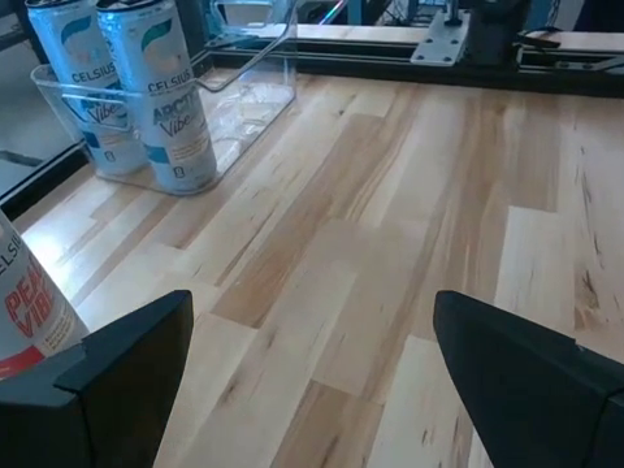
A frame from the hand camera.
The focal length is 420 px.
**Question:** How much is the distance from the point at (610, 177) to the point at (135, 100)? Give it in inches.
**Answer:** 15.1 in

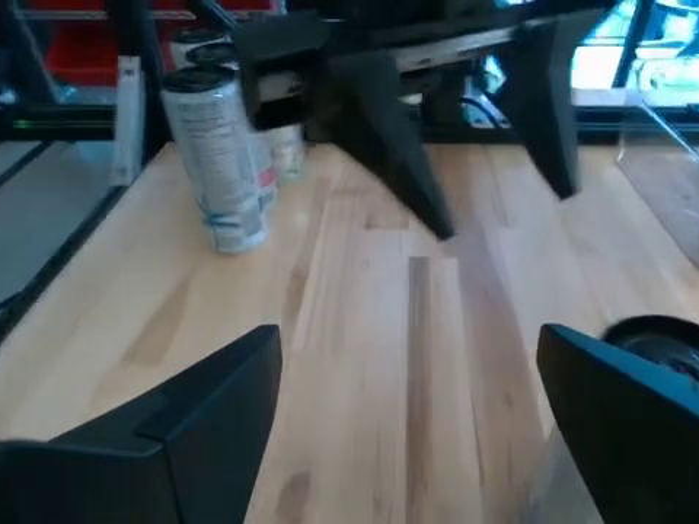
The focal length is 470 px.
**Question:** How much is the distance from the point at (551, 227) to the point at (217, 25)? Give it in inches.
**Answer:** 16.2 in

